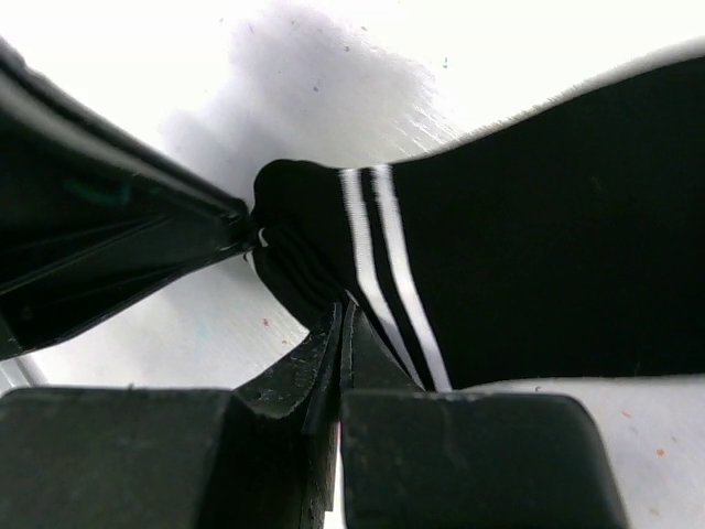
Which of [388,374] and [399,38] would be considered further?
[399,38]

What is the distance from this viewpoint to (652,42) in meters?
0.11

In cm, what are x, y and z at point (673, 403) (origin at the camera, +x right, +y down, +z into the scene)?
(8.5, 3.9, 11.6)

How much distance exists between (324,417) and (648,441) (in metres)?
0.12

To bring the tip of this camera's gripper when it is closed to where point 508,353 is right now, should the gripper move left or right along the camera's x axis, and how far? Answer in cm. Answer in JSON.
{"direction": "right", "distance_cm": 5.0}

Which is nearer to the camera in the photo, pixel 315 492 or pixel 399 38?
pixel 315 492

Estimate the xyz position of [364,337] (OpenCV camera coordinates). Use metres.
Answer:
(0.001, 0.019, 0.111)

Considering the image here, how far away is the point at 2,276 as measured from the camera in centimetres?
11.2

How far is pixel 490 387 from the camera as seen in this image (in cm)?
13.7

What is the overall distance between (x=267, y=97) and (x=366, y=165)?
5.0cm

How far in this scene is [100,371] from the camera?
9.18 inches

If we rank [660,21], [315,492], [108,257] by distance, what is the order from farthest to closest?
[108,257] > [660,21] > [315,492]

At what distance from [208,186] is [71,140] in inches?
2.04

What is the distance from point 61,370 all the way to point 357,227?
0.21 meters

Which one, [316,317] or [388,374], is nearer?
[388,374]

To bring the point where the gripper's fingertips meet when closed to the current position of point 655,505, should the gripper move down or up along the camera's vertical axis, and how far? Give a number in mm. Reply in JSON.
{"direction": "down", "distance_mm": 50}

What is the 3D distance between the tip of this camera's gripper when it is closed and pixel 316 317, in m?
0.02

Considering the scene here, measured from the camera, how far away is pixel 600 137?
115 millimetres

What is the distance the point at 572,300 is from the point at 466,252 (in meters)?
0.03

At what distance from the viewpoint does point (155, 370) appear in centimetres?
21.2

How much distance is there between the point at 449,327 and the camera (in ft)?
0.46

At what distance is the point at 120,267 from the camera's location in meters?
0.14

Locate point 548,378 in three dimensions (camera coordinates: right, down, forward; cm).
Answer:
(5.6, 3.5, 13.0)

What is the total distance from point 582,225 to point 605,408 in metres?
0.05

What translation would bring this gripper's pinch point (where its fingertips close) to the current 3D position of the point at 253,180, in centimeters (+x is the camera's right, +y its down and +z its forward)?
(-3.7, -5.1, 2.2)

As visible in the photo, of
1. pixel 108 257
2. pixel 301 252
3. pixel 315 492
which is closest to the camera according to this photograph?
pixel 315 492

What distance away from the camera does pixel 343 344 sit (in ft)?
0.35
